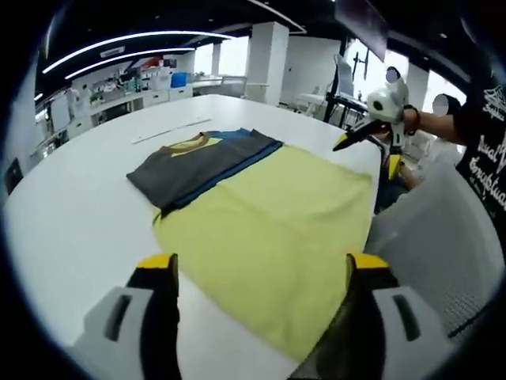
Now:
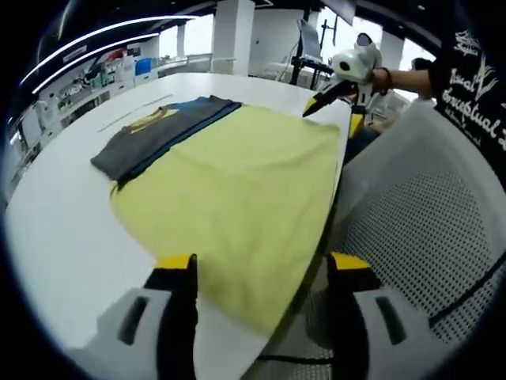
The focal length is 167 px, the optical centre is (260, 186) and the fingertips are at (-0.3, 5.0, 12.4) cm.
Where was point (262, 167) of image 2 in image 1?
[304, 216]
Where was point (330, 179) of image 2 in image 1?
[363, 232]
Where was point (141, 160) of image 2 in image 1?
[188, 192]
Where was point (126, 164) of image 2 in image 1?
[171, 192]
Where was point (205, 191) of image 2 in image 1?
[253, 236]
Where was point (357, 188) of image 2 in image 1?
[385, 236]
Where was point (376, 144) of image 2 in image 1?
[405, 201]
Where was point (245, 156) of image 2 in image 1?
[289, 203]
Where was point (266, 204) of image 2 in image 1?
[308, 254]
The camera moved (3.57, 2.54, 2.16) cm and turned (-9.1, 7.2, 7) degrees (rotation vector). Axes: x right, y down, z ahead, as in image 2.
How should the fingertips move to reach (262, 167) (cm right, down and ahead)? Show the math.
In image 1: (304, 216)
Lens distortion: too large to triangulate
Depth ~ 22.2 cm
Right of the camera = (x - centre x) * depth / focal length = (262 - 260) * 22.2 / 167 = 0.3 cm
Down from the camera = (y - centre y) * depth / focal length = (167 - 186) * 22.2 / 167 = -2.5 cm
From the fingertips = (right, down, depth) - fingertips = (0.3, -2.5, 22.2) - (-0.3, 5.0, 12.4) = (0.6, -7.5, 9.8) cm
Between the fingers? no
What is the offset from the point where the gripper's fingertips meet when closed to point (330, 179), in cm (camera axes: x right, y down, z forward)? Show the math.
In image 1: (363, 232)
Lens distortion: too large to triangulate
Depth ~ 21.9 cm
Right of the camera ~ 9.8 cm
Down from the camera ~ -1.0 cm
From the fingertips = (right, down, depth) - fingertips = (9.8, -1.0, 21.9) - (-0.3, 5.0, 12.4) = (10.1, -6.0, 9.5) cm
Between the fingers? no
